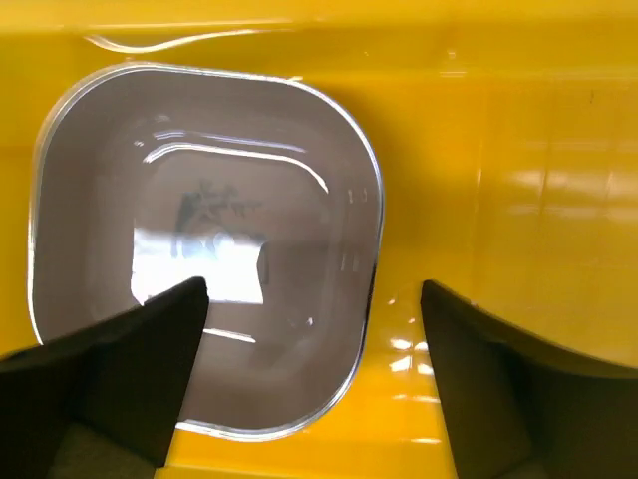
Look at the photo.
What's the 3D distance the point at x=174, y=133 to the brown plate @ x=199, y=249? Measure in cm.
5.8 centimetres
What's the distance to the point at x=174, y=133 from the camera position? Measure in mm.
186 millimetres
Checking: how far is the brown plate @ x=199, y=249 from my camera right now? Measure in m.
0.196 metres
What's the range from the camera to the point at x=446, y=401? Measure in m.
0.115 metres
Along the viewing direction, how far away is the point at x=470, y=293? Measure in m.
0.188 metres
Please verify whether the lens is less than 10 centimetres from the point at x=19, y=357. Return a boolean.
True
